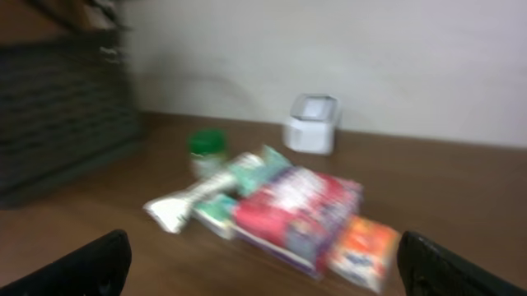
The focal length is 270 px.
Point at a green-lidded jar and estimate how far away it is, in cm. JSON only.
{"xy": [207, 145], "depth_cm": 45.9}
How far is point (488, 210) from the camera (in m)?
0.345
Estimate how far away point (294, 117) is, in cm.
55.5
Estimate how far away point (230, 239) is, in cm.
35.1
